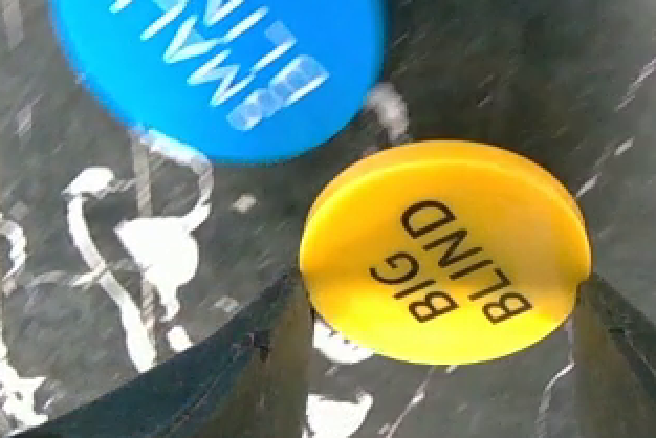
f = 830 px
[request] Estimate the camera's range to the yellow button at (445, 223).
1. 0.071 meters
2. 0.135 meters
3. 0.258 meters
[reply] 2. 0.135 meters
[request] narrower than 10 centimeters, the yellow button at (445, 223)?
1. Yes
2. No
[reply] 1. Yes
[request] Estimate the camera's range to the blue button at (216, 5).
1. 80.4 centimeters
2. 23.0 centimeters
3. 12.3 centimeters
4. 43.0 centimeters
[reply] 3. 12.3 centimeters
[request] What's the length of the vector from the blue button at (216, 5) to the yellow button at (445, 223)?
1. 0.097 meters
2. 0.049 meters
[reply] 2. 0.049 meters
